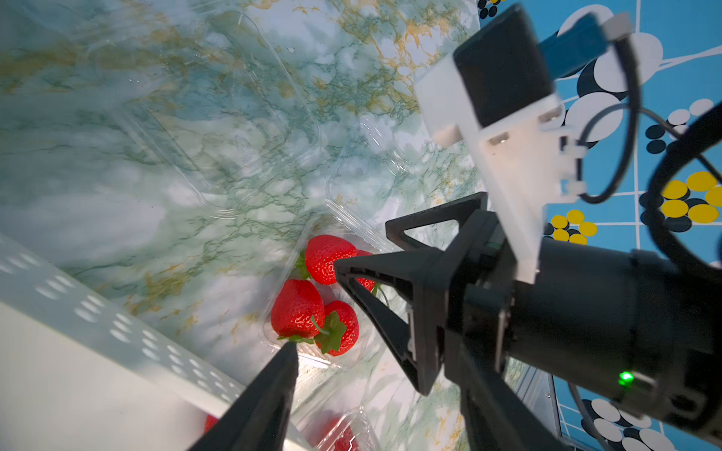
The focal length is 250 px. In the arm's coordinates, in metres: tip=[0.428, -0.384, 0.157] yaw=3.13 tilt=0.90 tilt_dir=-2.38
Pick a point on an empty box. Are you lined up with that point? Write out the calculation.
Empty box: at (219, 117)
Spot straight below the gripper: (254, 297)
Error right in the picture ≈ -0.031 m
Error up in the picture ≈ 0.125 m
Picture right, in the arm's axes = (cos(yaw), sin(yaw)) = (cos(3.13), sin(3.13)) = (-1.000, 0.012)
Picture up, in the arm's axes = (-sin(yaw), cos(yaw)) = (-0.012, -1.000)
Move = error right · picture right + error up · picture up = -0.031 · (-1.000, 0.012) + 0.125 · (-0.012, -1.000) = (0.029, -0.125) m
Target = tip + move = (0.428, -0.384) + (0.029, -0.125) = (0.457, -0.509) m
Distance to move = √(0.029² + (-0.125)²) = 0.128 m
Lined up (within 0.02 m)? 0.128 ≥ 0.02, so no
